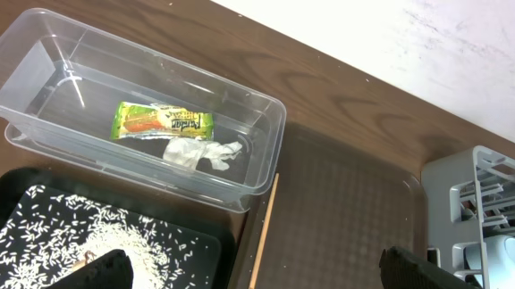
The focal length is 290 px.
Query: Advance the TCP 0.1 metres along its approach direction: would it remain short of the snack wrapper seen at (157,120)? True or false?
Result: true
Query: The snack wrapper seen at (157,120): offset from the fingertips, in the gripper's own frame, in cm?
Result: left by 13.6 centimetres; down by 5.7 centimetres; forward by 32.1 centimetres
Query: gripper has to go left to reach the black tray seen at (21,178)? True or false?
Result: true
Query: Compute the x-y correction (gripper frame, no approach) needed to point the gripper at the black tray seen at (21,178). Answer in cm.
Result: left by 27.9 centimetres; down by 9.9 centimetres
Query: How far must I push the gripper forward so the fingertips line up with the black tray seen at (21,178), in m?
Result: 0.228 metres
